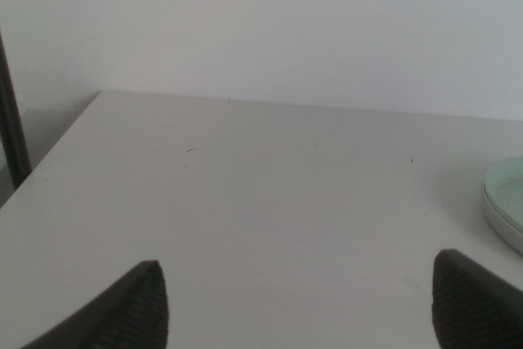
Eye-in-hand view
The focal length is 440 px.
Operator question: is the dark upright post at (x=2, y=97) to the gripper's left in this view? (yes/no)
yes

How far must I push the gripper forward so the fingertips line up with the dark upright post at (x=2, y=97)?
The forward offset of the dark upright post at (x=2, y=97) from the gripper's fingertips along the gripper's pointing direction is 0.324 metres.

